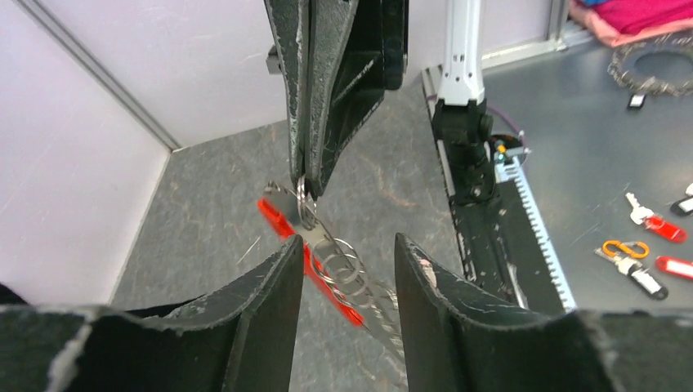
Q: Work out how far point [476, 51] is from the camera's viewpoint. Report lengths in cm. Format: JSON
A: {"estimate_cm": 49.4}
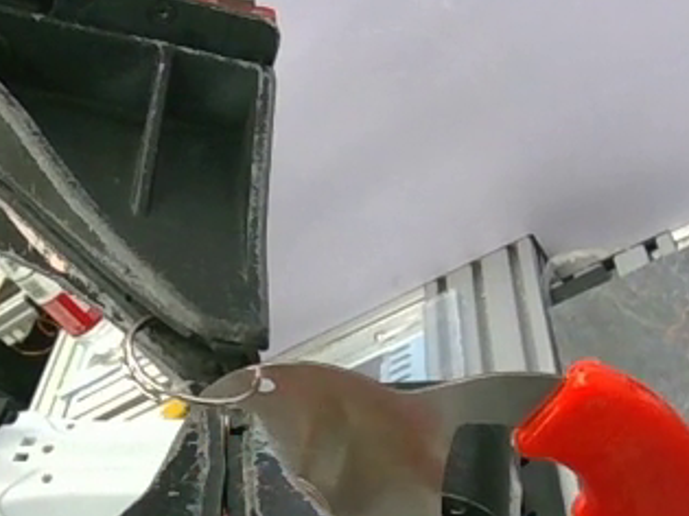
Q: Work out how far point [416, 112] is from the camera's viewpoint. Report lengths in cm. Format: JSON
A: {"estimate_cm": 67.4}
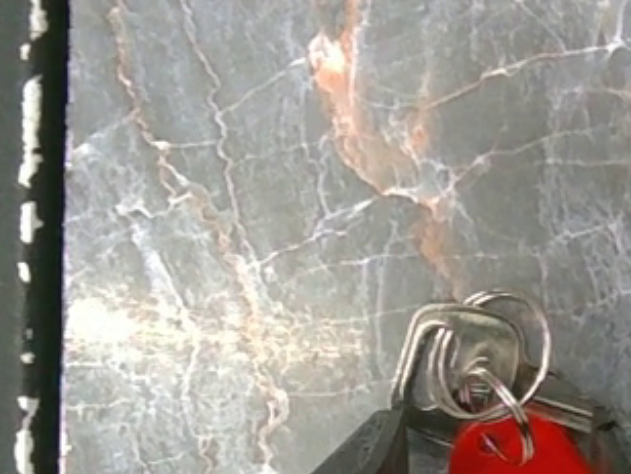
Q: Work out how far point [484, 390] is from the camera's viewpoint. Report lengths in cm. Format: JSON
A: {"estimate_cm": 14.8}
